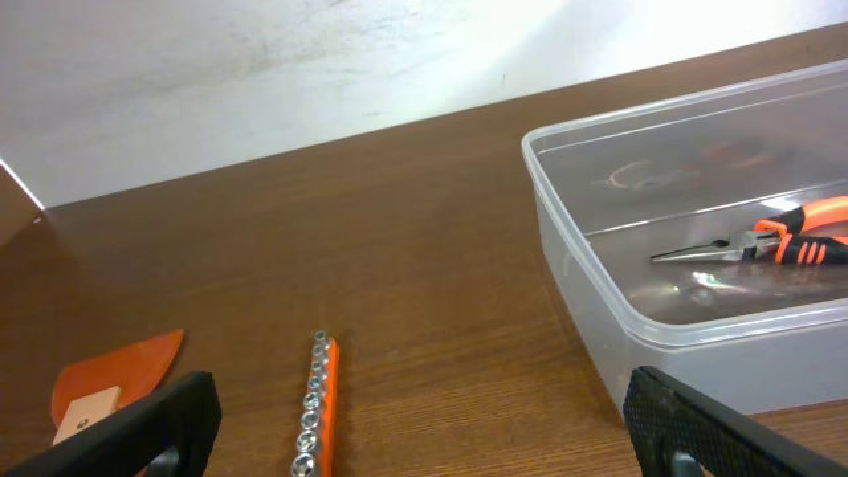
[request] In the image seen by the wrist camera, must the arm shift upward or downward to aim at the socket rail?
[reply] down
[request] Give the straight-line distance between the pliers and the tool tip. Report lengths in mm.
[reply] 313 millimetres
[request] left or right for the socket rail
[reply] left
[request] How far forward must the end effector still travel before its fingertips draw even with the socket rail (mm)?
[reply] 124 millimetres
